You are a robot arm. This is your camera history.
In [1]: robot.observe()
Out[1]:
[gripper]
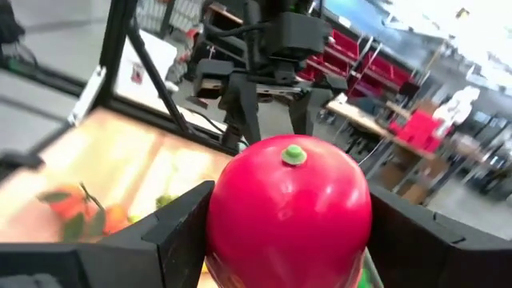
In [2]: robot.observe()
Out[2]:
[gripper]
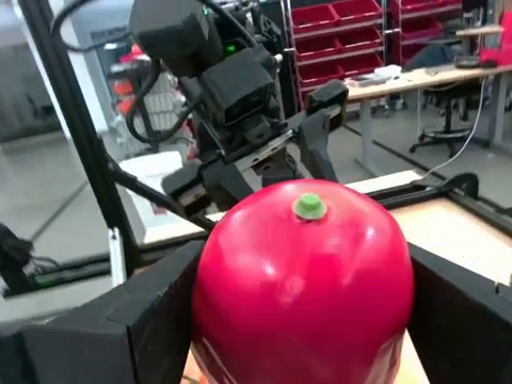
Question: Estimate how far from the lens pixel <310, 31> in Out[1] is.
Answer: 24.8 cm

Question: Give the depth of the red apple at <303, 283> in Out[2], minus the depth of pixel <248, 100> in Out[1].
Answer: -20.3 cm

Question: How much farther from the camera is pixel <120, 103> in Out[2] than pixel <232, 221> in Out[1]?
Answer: 243.1 cm

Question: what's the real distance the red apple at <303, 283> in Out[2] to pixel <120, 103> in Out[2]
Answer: 271.1 cm

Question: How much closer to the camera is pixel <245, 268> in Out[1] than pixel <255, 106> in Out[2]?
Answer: 21.1 cm

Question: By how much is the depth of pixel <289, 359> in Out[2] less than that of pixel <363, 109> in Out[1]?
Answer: 327.8 cm

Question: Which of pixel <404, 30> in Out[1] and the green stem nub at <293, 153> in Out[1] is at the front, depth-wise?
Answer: The green stem nub at <293, 153> in Out[1]

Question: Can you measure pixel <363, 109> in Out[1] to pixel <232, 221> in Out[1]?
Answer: 358.7 cm

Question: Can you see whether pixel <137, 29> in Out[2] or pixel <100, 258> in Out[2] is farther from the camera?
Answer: Pixel <100, 258> in Out[2]

